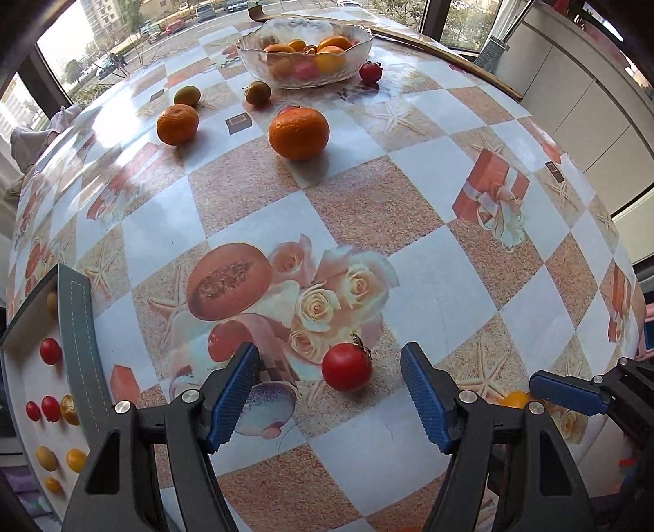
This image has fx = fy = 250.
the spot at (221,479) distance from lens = 10.0 centimeters.
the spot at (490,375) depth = 11.7 centimeters.
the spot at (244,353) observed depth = 10.3 centimeters.
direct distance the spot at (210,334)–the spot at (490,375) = 16.0 centimeters.
